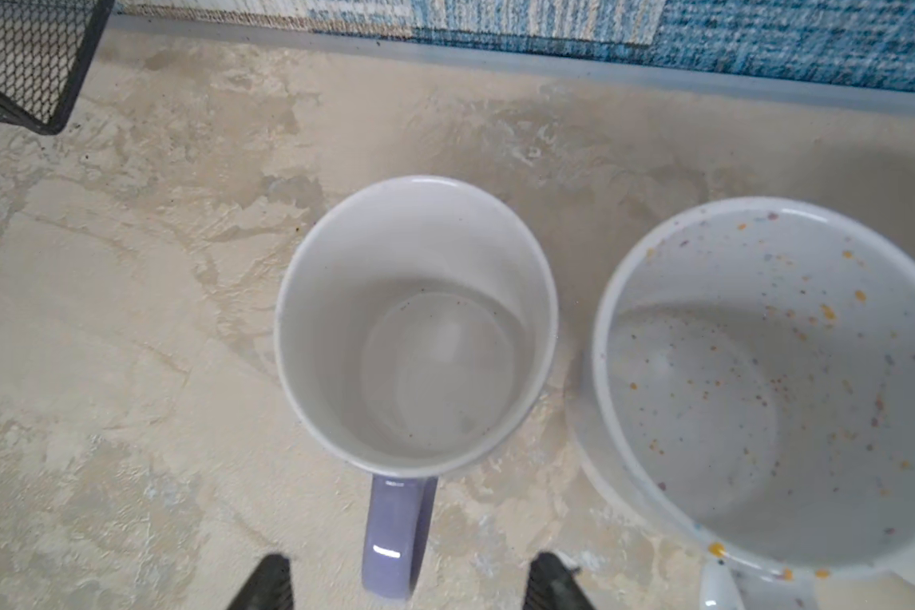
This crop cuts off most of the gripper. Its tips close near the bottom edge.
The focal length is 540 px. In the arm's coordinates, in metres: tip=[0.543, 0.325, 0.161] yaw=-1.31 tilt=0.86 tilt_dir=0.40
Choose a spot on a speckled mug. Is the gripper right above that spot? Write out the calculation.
Speckled mug: at (787, 376)
Spot straight below the gripper: (456, 548)
Error right in the image ≈ 0.126 m
Error up in the image ≈ 0.056 m
Image right, in the arm's axes = (cos(yaw), sin(yaw)) = (cos(-1.31), sin(-1.31)) = (0.258, -0.966)
Image up, in the arm's axes = (-sin(yaw), cos(yaw)) = (0.966, 0.258)
Move = error right × image right + error up × image up = 0.126 × (0.258, -0.966) + 0.056 × (0.966, 0.258) = (0.087, -0.107) m
New position = tip + move = (0.543, 0.325) + (0.087, -0.107) = (0.630, 0.218) m
Length of the move = √(0.087² + (-0.107)²) = 0.138 m
Lined up (within 0.02 m)? 0.138 ≥ 0.02, so no
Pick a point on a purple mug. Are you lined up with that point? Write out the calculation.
Purple mug: at (414, 326)
Spot straight below the gripper: (456, 548)
Error right in the image ≈ -0.016 m
Error up in the image ≈ 0.088 m
Image right, in the arm's axes = (cos(yaw), sin(yaw)) = (cos(-1.31), sin(-1.31)) = (0.258, -0.966)
Image up, in the arm's axes = (-sin(yaw), cos(yaw)) = (0.966, 0.258)
Move = error right × image right + error up × image up = -0.016 × (0.258, -0.966) + 0.088 × (0.966, 0.258) = (0.081, 0.038) m
New position = tip + move = (0.543, 0.325) + (0.081, 0.038) = (0.624, 0.363) m
Length of the move = √(0.081² + 0.038²) = 0.089 m
Lined up (within 0.02 m)? 0.089 ≥ 0.02, so no
